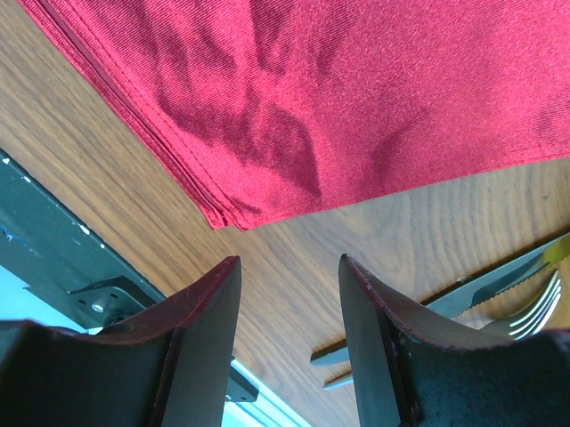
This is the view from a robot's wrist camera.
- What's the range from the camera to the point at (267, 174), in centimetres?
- Approx. 16.4 cm.
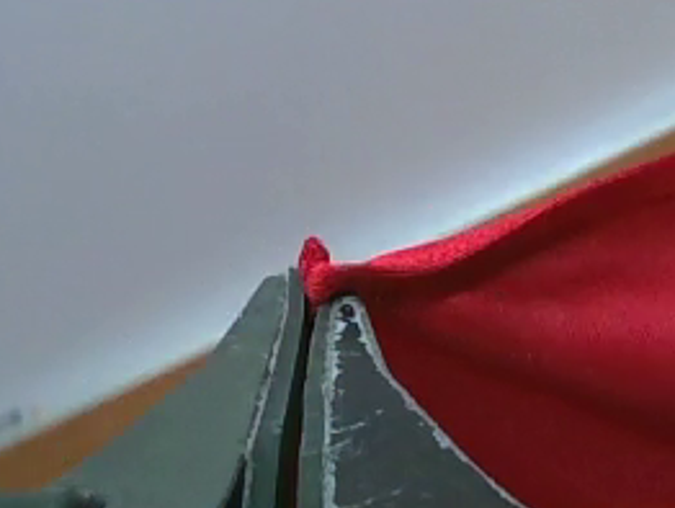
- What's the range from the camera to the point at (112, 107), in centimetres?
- Approx. 74.8 cm.
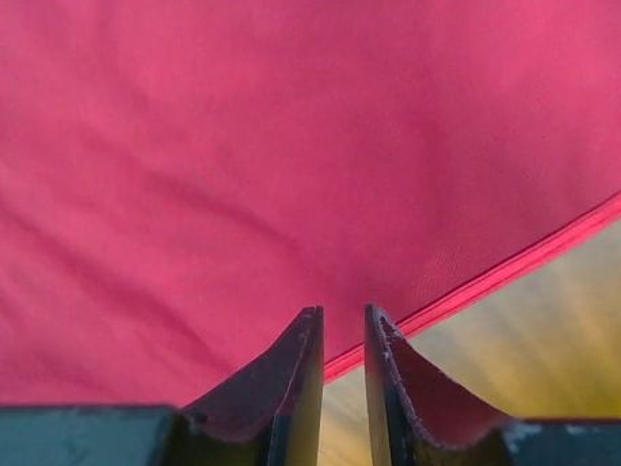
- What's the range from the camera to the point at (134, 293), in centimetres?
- Approx. 17.9 cm.
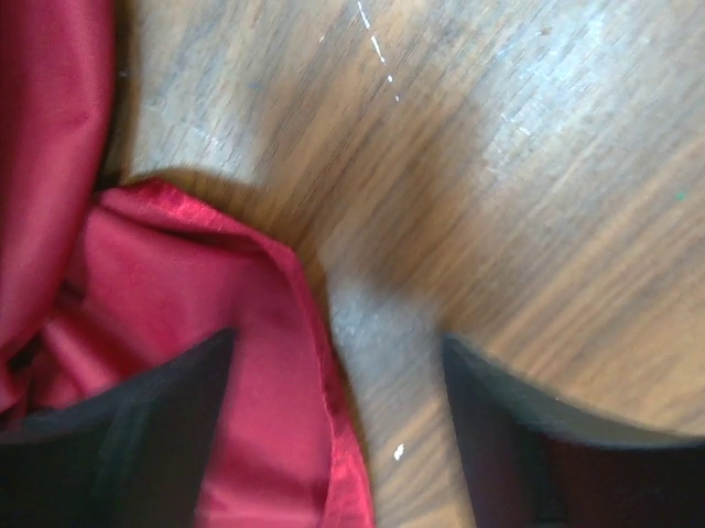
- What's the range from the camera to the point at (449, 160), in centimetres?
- Approx. 12.3 cm.
